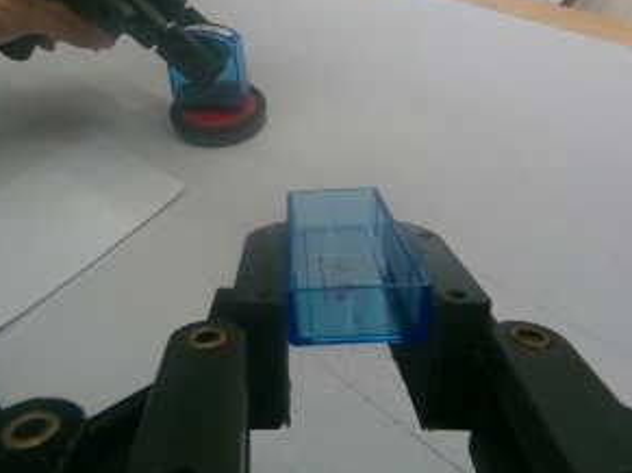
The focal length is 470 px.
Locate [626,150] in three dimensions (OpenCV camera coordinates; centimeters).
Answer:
(20.3, -5.6, 31.6)

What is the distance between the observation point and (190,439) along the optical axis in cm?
5.2

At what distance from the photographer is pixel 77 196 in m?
0.29

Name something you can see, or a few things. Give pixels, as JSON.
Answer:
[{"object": "cap", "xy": [352, 263]}]

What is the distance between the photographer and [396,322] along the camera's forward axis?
0.08 meters

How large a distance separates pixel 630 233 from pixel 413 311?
0.798ft

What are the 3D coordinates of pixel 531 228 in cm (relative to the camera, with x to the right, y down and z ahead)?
(11.9, -0.4, 26.7)

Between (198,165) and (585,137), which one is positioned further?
(585,137)

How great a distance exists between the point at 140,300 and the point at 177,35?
159 mm

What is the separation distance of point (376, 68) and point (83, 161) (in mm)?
237

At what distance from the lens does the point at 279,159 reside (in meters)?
0.31

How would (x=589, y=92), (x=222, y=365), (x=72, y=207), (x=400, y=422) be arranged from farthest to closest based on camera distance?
(x=589, y=92) → (x=72, y=207) → (x=400, y=422) → (x=222, y=365)

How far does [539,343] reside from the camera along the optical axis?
0.236ft

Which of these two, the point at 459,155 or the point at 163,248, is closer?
the point at 163,248

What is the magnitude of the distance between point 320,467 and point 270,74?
30.2 centimetres

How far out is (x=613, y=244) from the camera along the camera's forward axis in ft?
0.85

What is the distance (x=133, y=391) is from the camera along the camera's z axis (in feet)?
0.66

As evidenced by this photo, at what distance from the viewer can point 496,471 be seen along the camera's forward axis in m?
0.07
